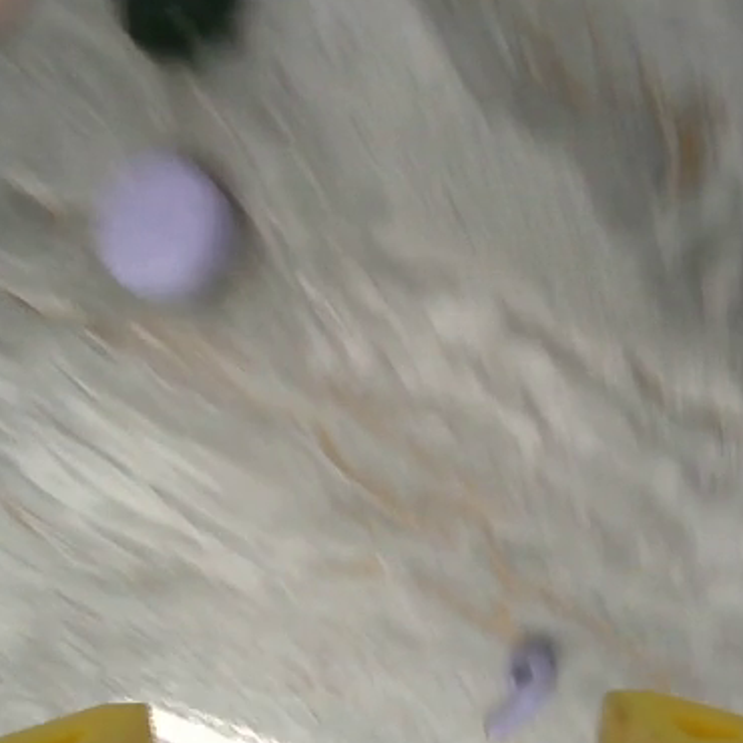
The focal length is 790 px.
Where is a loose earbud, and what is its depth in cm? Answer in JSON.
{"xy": [527, 681], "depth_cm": 24.5}
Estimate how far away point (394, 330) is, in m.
0.264
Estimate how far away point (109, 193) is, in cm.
27.8
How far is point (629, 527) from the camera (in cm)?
23.9
